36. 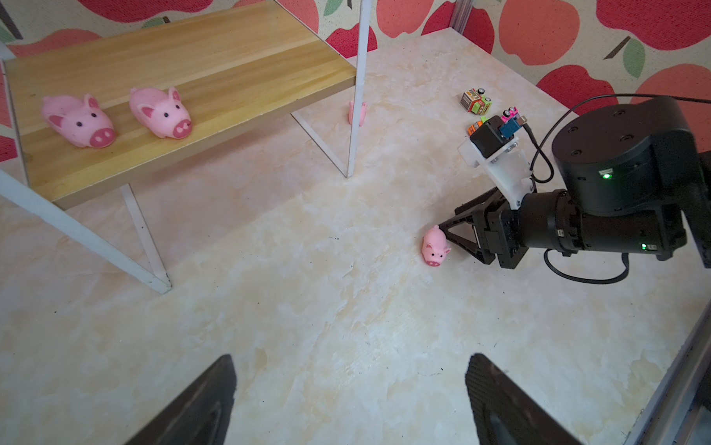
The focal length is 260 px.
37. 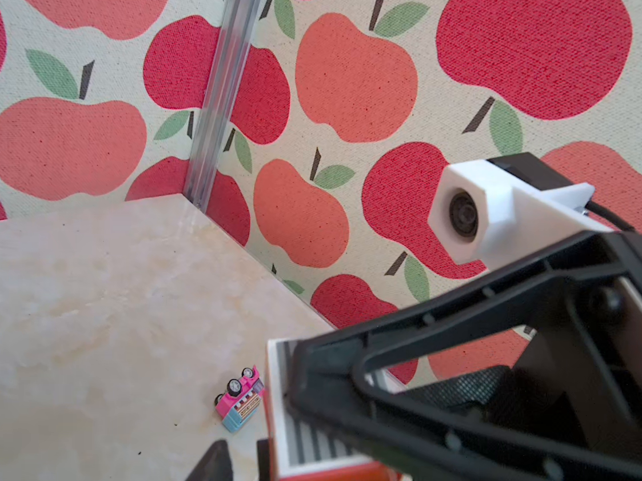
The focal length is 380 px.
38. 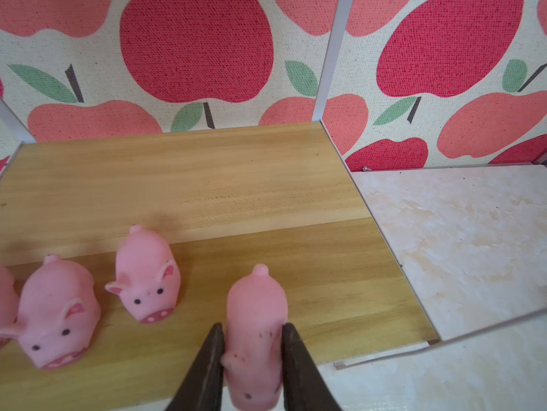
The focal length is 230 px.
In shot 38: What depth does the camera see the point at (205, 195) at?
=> about 17.9 cm
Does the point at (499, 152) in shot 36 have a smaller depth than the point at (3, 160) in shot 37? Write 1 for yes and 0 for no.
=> 1
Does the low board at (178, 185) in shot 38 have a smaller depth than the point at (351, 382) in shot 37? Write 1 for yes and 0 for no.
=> 0
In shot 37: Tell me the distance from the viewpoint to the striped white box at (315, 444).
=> about 7.5 cm
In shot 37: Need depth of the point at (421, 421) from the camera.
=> about 7.3 cm
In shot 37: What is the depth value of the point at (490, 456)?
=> about 6.8 cm
